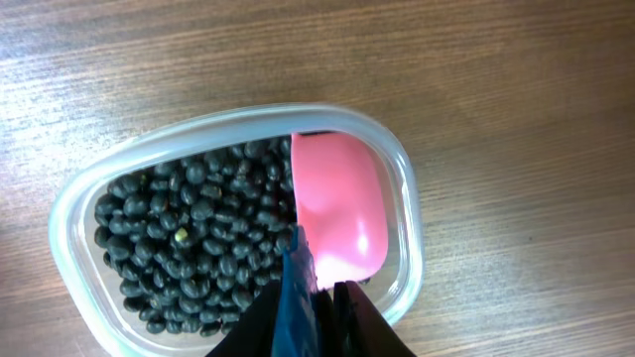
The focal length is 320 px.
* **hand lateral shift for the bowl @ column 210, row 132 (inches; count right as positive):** -1.6
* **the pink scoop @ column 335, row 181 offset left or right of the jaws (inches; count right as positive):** 0.4
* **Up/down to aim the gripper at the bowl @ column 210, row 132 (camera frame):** up
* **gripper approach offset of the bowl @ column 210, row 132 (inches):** 2.0
